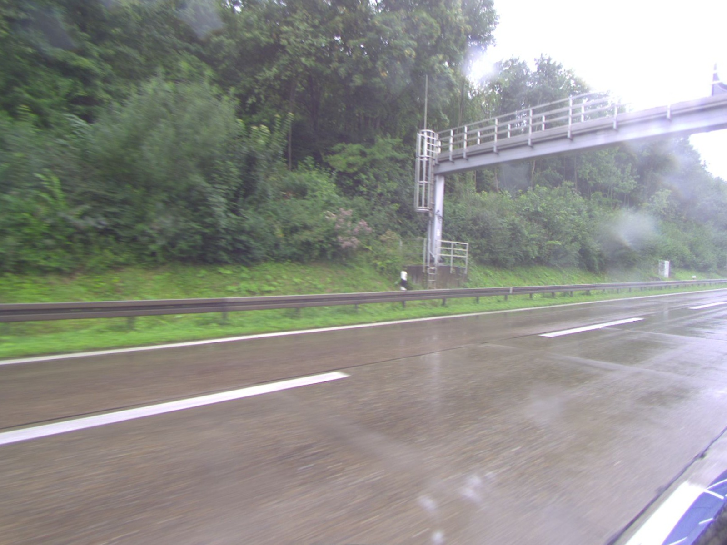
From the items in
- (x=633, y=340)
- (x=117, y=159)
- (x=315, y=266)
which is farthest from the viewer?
(x=315, y=266)

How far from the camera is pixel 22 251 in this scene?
11354 millimetres

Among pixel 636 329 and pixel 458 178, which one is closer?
pixel 636 329

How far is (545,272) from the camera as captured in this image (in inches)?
1106

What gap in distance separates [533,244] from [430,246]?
9.93 meters

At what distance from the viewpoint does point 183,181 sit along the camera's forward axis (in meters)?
14.1

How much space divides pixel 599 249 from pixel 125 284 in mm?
33187

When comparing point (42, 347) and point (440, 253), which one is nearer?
point (42, 347)

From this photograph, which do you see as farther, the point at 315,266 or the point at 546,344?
the point at 315,266

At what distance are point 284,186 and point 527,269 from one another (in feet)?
51.8

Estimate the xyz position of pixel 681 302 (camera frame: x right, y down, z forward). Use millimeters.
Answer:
(13732, 1240, 19711)

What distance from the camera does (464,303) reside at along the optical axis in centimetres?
1649

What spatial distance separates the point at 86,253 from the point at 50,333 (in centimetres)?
508

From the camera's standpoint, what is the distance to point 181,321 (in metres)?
11.5

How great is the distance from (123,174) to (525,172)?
46.6m

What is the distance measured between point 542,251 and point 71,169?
25.1m

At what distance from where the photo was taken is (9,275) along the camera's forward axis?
445 inches

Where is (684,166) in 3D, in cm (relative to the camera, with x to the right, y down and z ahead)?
(4345, -1382, 6174)

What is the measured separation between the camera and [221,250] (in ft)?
47.9

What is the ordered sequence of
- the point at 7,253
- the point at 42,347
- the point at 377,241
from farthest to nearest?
the point at 377,241 > the point at 7,253 > the point at 42,347

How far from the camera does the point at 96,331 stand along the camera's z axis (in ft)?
28.6

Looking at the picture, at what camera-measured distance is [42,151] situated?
567 inches

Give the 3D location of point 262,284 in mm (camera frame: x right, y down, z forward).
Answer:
(-3336, 377, 14902)
